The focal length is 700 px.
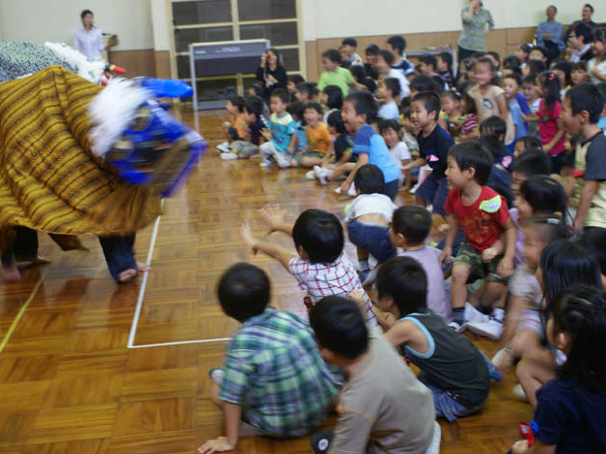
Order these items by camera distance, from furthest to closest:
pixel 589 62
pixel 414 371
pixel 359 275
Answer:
pixel 589 62
pixel 359 275
pixel 414 371

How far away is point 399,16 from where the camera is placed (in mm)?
12432

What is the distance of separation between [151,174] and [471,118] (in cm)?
322

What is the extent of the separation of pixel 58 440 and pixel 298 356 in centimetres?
88

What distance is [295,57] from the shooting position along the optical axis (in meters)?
12.2

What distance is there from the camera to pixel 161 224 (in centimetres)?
477

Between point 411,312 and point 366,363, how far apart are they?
21.3 inches

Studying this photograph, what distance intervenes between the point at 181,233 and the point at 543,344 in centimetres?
278

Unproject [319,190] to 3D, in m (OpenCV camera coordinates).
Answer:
(0.13, -0.29, 5.54)

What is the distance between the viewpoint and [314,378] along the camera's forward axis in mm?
2244

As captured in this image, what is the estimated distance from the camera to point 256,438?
2318mm

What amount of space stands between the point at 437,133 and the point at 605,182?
118 cm

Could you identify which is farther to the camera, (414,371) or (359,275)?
(359,275)

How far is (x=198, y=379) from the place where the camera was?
8.85ft

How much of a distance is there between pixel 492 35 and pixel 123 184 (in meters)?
10.6

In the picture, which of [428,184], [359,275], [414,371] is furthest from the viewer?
[428,184]

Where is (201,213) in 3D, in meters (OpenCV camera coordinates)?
(-0.72, -0.09, 4.98)

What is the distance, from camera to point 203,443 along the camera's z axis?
2.29 meters

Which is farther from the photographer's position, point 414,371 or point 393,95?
point 393,95

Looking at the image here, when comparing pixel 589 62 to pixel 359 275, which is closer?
pixel 359 275

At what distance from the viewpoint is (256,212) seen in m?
4.93

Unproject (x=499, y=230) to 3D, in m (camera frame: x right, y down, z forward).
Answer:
(0.87, 0.02, 3.10)

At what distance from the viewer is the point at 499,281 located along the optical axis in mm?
3054
